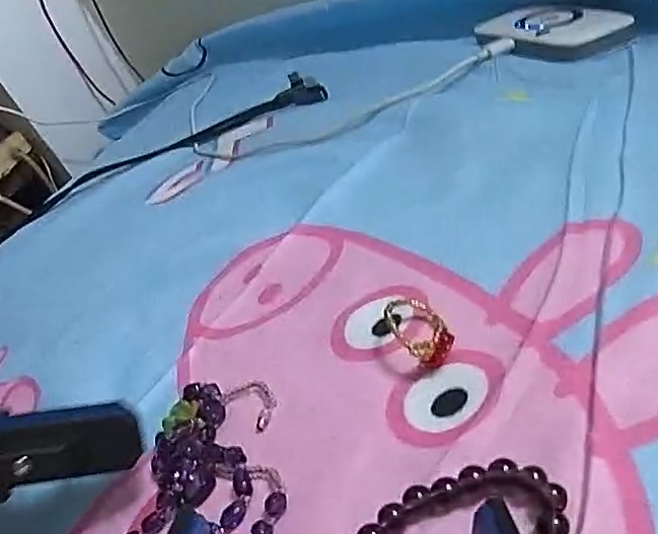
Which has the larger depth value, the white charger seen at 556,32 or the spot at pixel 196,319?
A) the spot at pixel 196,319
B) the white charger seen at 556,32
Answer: B) the white charger seen at 556,32
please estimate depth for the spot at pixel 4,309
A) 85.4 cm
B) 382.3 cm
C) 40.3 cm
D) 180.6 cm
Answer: C) 40.3 cm
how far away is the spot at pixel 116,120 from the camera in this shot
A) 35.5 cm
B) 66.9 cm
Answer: B) 66.9 cm
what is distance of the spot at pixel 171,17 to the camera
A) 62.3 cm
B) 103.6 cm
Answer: A) 62.3 cm
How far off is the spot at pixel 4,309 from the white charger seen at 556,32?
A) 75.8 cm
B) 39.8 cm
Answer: B) 39.8 cm
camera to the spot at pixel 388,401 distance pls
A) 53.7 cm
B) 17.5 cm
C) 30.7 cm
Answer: B) 17.5 cm
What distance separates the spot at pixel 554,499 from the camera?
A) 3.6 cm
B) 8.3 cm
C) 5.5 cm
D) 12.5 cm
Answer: D) 12.5 cm
